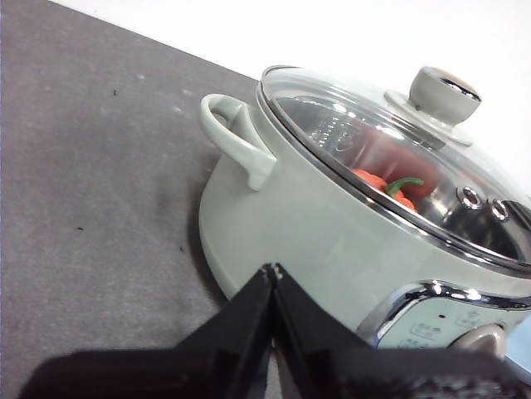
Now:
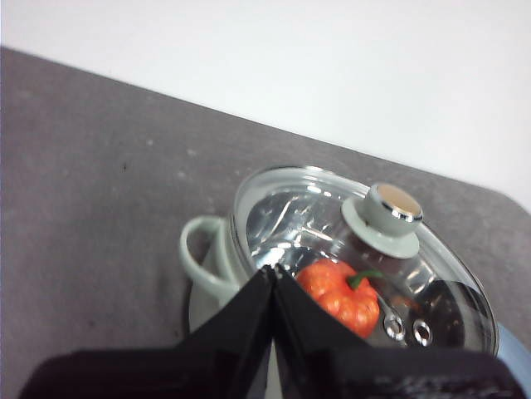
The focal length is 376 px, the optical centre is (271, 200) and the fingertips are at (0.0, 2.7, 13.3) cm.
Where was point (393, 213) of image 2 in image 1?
[453, 87]
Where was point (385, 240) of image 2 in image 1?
[439, 124]
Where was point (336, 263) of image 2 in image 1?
[369, 175]
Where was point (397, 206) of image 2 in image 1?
[455, 82]
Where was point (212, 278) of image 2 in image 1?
[244, 142]
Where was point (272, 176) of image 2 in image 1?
[297, 79]
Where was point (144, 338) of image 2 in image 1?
[145, 250]
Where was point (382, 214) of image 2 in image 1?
[440, 89]
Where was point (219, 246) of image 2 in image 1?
[245, 122]
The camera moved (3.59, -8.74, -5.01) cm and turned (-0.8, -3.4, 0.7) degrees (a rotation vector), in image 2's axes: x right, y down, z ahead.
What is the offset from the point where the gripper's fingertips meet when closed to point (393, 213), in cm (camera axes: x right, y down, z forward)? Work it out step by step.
Same point in image 1: (453, 87)
Lens distortion: small
Corrected for the turn = (453, 87) rotated by (0.8, 3.4, -0.7) degrees = (481, 75)
Parallax in y = 75 − 213 = -138 px
Pixels from centre = 75 − 200 = -125 px
Depth = (focal length × move down − pixels from centre × move ahead) / parallax = (376 × (-8.74) − (-125) × (-5.01)) / (-138) = (-3286.24 − 626.25) / (-138) = -3912.49 / (-138) = 28.4 cm
Right of the camera = (x − centre x) × depth / focal length = (393 − 271) × 28.4 / 376 = 9.2 cm
Down from the camera = (y − centre y) × depth / focal length = (213 − 200) × 28.4 / 376 = 1.0 cm
Offset = (right, down, depth) − fingertips = (9.2, 1.0, 28.4) − (0.0, 2.7, 13.3) = (9.2, -1.7, 15.1) cm
Is that point where the fingertips would close? no
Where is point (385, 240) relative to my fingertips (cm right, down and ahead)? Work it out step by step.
Same point in image 1: (439, 124)
Lens distortion: small
Corrected for the turn = (439, 124) rotated by (0.8, 3.4, -0.7) degrees = (466, 114)
Parallax in y = 114 − 240 = -126 px
Pixels from centre = 114 − 200 = -86 px
Depth = (focal length × move down − pixels from centre × move ahead) / parallax = (376 × (-8.74) − (-86) × (-5.01)) / (-126) = (-3286.24 − 430.86) / (-126) = -3717.1 / (-126) = 29.5 cm
Right of the camera = (x − centre x) × depth / focal length = (385 − 271) × 29.5 / 376 = 8.9 cm
Down from the camera = (y − centre y) × depth / focal length = (240 − 200) × 29.5 / 376 = 3.1 cm
Offset = (right, down, depth) − fingertips = (8.9, 3.1, 29.5) − (0.0, 2.7, 13.3) = (8.9, 0.4, 16.2) cm
Is that point where the fingertips would close? no
